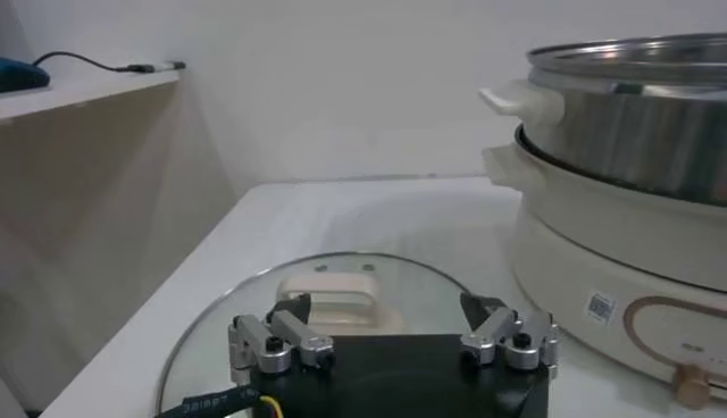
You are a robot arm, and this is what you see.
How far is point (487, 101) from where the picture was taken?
About 30.3 centimetres.
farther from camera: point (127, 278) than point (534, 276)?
Yes.
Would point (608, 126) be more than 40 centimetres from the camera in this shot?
No.
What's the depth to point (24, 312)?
About 90.2 centimetres.
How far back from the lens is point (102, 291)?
About 84.7 centimetres.
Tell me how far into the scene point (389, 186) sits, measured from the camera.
About 64.7 centimetres.
